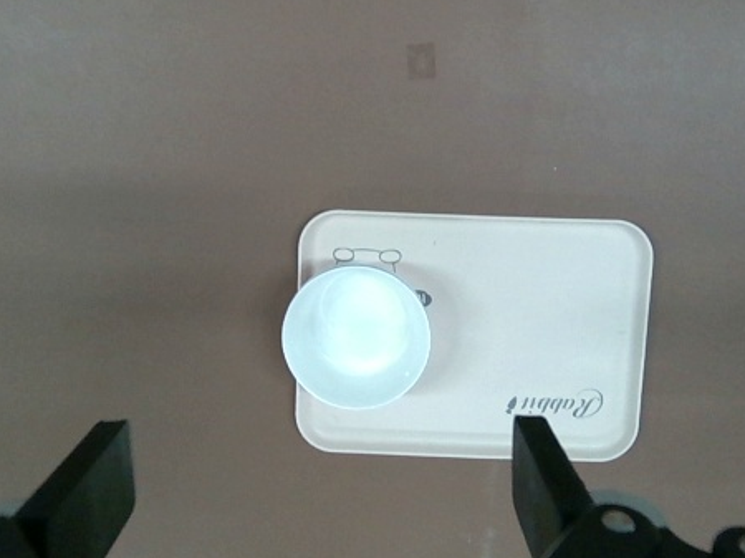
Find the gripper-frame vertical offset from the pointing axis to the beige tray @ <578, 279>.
5.2 cm down
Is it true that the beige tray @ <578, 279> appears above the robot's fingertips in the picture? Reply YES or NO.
YES
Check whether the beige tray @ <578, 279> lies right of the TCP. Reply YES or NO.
YES
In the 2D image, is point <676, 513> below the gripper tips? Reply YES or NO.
YES
